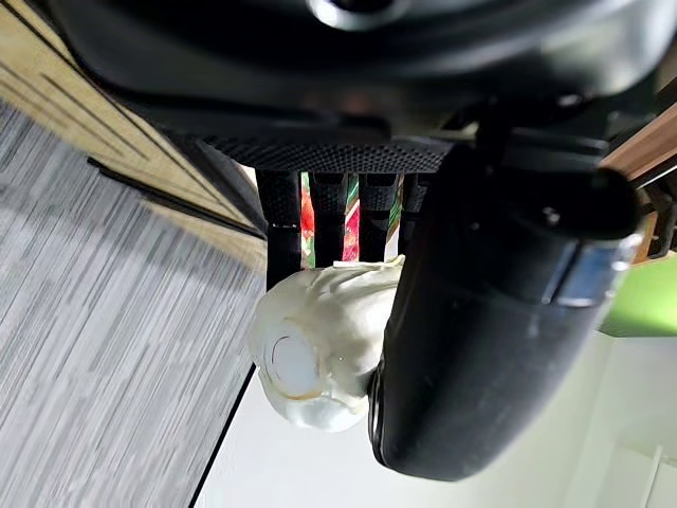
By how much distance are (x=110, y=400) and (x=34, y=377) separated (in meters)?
0.400

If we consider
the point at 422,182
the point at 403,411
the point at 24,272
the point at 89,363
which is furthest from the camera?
the point at 89,363

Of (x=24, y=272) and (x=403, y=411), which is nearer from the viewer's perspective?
(x=403, y=411)

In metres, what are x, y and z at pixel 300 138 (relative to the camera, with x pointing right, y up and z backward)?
(-0.011, 0.025, -0.063)

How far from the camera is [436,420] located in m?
0.064

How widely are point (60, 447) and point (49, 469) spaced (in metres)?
0.076

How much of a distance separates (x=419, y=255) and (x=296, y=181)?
7.9 cm

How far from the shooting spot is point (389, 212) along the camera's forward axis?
0.155 m

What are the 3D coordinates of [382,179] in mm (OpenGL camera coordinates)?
(11, 35, -127)

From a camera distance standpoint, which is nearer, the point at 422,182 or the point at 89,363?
the point at 422,182

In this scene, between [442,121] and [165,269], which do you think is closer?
[442,121]

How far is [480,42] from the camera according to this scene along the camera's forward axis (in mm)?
40

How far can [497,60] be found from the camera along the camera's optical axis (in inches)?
1.64

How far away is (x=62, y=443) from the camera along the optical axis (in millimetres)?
1061

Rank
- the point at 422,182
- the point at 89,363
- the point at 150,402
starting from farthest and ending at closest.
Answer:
the point at 150,402 → the point at 89,363 → the point at 422,182

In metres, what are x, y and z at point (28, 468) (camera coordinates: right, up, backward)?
(-1.003, -0.617, -0.945)

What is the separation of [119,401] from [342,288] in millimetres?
1576

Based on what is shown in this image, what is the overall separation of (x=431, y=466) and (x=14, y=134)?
0.980 meters

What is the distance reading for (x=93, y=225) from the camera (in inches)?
35.39

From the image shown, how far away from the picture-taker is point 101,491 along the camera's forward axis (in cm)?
135.2

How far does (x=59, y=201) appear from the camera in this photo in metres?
0.786

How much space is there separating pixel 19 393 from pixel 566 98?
129.8 cm

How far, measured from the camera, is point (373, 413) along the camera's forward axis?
0.289 ft
